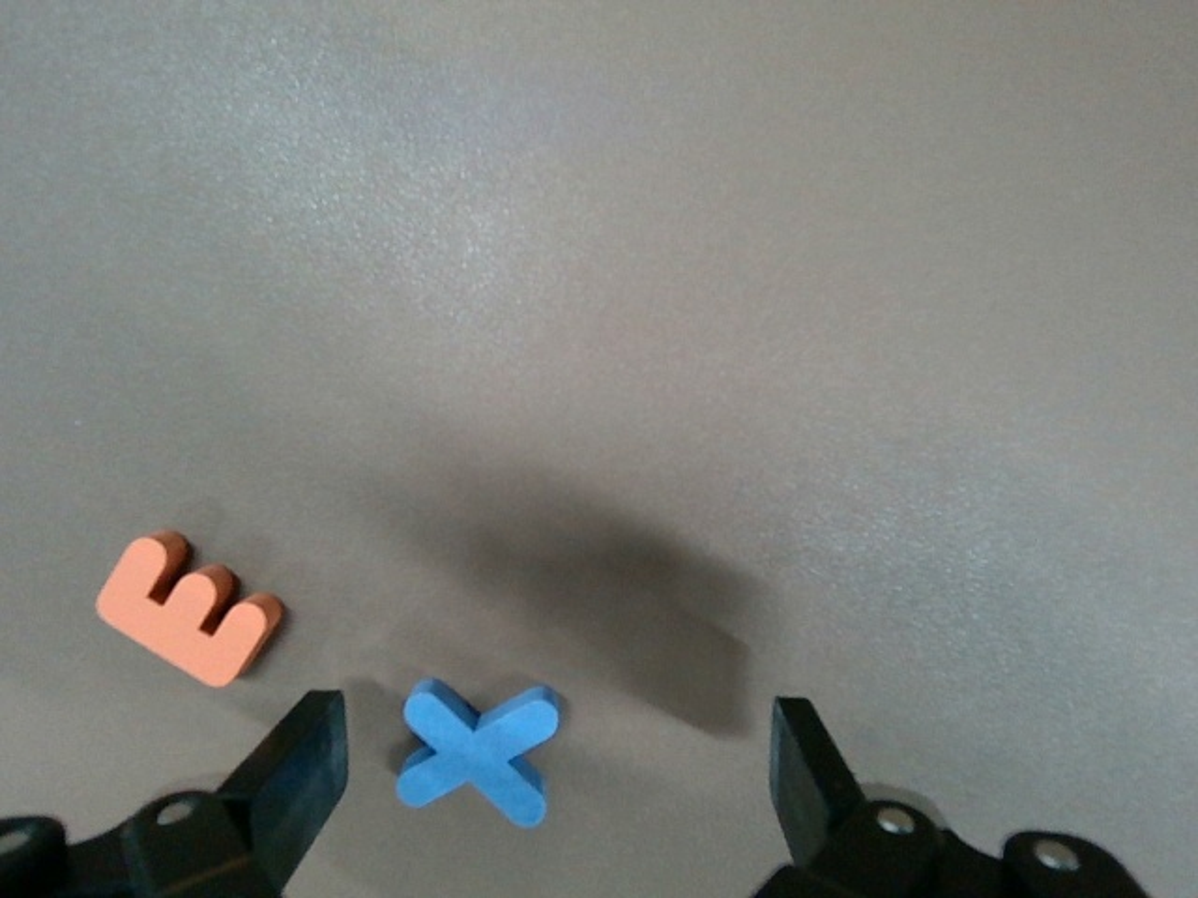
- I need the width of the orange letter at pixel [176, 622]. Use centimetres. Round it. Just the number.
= 2
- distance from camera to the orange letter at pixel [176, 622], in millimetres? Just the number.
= 146
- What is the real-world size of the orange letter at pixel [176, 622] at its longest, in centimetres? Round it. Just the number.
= 3
